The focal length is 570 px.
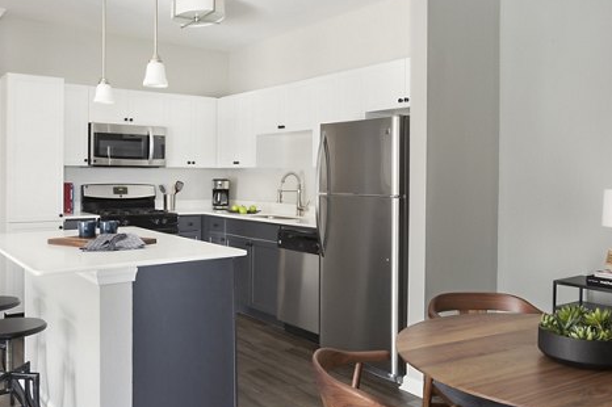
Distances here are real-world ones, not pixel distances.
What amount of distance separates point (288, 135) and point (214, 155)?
1.04 metres

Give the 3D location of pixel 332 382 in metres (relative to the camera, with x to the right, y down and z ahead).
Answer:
(0.07, 0.49, 1.60)

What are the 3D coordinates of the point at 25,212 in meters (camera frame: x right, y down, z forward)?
(-2.42, 0.07, 4.94)

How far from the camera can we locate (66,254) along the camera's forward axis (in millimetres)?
2572

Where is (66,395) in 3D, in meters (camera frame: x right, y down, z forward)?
(-1.16, 0.93, 2.80)

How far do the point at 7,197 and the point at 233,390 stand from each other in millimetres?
3149

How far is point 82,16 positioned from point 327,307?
3470 mm

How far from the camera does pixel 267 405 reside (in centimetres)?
332

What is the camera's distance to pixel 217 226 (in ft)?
18.5

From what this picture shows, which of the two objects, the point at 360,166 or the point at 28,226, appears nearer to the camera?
the point at 360,166

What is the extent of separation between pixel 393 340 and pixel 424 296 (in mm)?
421

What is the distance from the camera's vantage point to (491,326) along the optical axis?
2.16m

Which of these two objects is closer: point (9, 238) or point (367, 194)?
point (9, 238)

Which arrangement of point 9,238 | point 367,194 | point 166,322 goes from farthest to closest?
1. point 367,194
2. point 9,238
3. point 166,322

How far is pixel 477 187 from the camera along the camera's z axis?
12.1ft

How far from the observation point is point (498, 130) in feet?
12.6

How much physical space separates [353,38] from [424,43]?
5.54 ft

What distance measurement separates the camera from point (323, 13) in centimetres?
505

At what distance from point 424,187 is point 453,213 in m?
0.30

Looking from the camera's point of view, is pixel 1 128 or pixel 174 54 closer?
pixel 1 128

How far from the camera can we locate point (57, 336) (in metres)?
2.93

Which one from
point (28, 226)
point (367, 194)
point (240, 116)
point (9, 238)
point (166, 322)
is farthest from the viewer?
point (240, 116)

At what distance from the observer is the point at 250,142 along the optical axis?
5751mm
